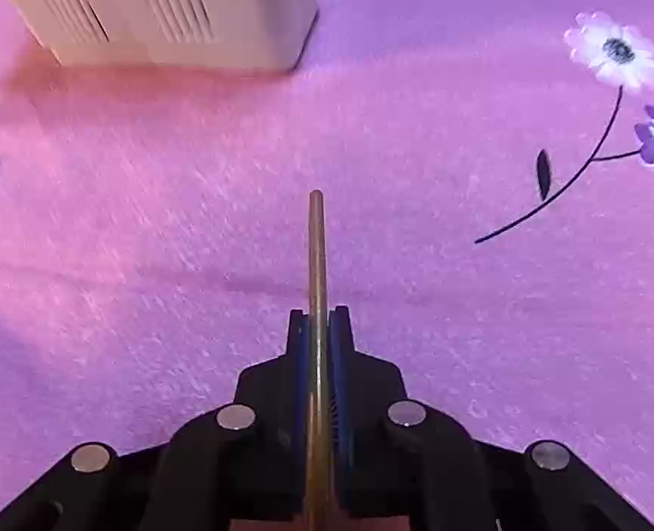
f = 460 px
The distance between the camera and the spot at pixel (631, 145) comes out to 14.8cm.
The distance of the spot at pixel (22, 320) from the spot at pixel (621, 331) is about 20.5cm.
Seen from the camera, the spot at pixel (204, 155) lies at a depth of 16.2cm.
